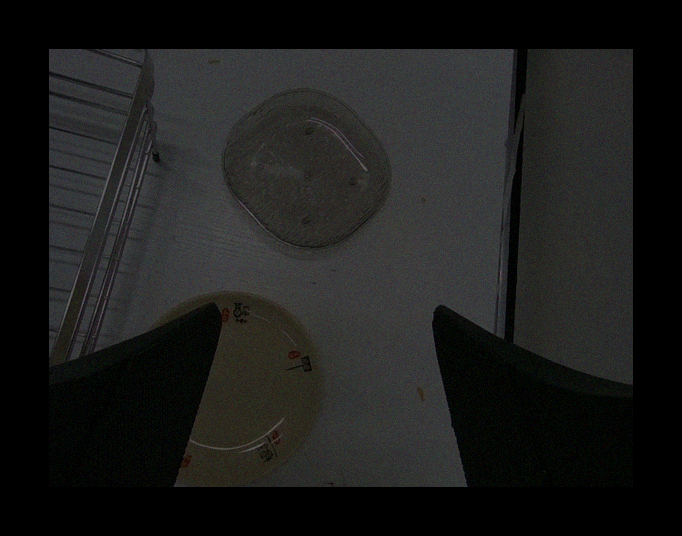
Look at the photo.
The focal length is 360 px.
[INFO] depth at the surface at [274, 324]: 311 mm.
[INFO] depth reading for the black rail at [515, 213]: 414 mm.
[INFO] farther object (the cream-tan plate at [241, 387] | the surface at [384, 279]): The surface at [384, 279].
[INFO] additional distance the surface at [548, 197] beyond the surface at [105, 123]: 79 mm.
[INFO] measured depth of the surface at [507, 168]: 409 mm.
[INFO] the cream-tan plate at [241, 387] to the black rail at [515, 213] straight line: 351 mm.
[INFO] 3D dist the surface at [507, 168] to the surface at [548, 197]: 55 mm.
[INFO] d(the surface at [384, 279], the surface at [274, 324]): 113 mm.
